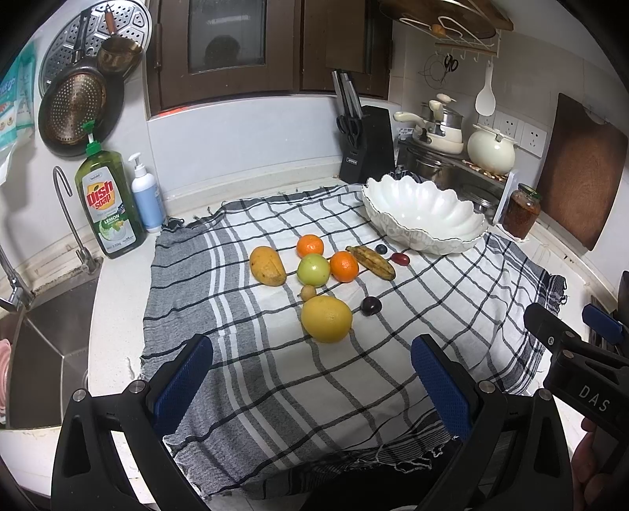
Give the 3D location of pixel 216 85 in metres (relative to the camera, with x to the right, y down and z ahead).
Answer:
(-0.227, -0.436, 0.424)

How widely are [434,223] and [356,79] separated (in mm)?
535

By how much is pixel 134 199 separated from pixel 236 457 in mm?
507

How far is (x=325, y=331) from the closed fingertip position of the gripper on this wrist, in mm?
140

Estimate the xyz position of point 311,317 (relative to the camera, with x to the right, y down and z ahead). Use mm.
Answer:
(0, 57, 270)

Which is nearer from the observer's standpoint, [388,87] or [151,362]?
[151,362]

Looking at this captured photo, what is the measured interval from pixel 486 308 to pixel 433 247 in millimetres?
144

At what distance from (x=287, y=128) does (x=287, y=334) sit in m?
0.52

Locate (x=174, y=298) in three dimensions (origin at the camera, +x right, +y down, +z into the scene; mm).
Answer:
(-210, 48, 325)

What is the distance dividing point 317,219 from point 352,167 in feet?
0.79

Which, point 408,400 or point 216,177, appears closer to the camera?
point 408,400

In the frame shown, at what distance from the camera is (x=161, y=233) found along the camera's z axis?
1.464 ft

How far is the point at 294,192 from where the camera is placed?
23.88 inches

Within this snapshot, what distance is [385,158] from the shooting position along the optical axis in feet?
2.05

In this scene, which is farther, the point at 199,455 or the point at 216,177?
the point at 216,177

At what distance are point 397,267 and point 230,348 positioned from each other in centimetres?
29.1

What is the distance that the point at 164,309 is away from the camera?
308 millimetres

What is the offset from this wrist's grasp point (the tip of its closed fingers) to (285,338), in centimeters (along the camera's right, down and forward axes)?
(-3.2, 5.4, 16.0)

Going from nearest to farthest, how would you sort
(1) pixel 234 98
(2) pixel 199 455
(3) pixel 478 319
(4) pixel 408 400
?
(2) pixel 199 455 → (4) pixel 408 400 → (3) pixel 478 319 → (1) pixel 234 98

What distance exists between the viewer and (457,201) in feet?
1.66

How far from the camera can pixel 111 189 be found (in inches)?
12.80

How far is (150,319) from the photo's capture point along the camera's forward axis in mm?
288

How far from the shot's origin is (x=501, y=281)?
0.37 meters

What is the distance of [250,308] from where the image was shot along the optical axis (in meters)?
0.32

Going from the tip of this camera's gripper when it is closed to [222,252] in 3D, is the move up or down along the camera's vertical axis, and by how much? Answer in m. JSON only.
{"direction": "up", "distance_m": 0.060}

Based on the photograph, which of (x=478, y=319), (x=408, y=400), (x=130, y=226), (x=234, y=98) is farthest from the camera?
(x=234, y=98)

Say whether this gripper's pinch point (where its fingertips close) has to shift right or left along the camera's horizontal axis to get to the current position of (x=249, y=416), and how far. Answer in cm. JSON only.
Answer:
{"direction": "left", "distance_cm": 6.4}
